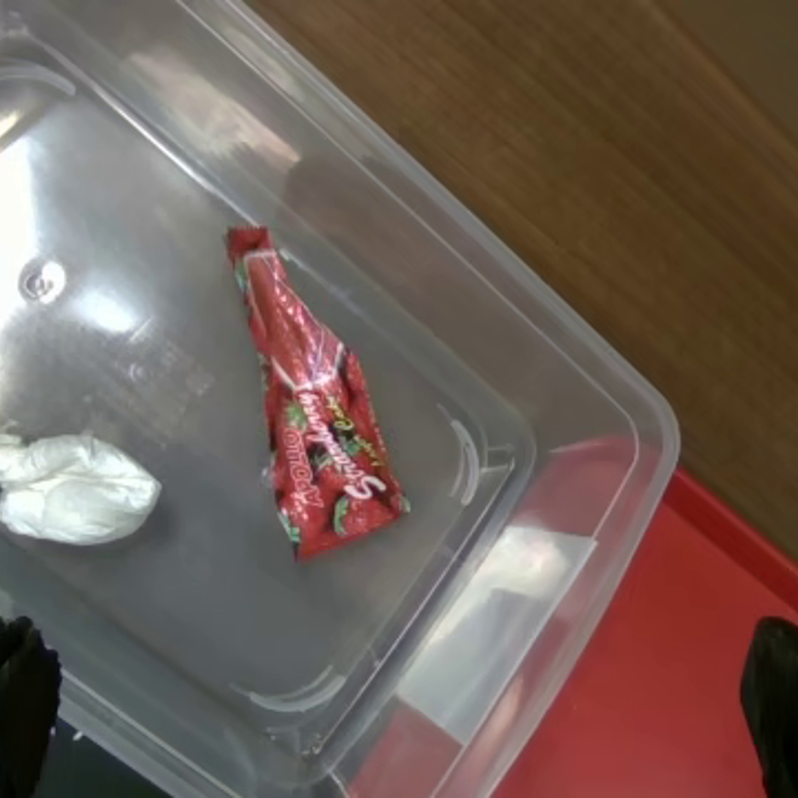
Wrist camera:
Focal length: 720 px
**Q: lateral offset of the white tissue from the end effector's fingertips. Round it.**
left: 11 cm

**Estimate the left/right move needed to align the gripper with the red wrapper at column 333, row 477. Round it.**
left: 3 cm

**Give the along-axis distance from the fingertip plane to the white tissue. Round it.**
14 cm

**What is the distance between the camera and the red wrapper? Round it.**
30 cm

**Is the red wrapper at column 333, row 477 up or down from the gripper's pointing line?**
down

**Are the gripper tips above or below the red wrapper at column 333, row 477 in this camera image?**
below

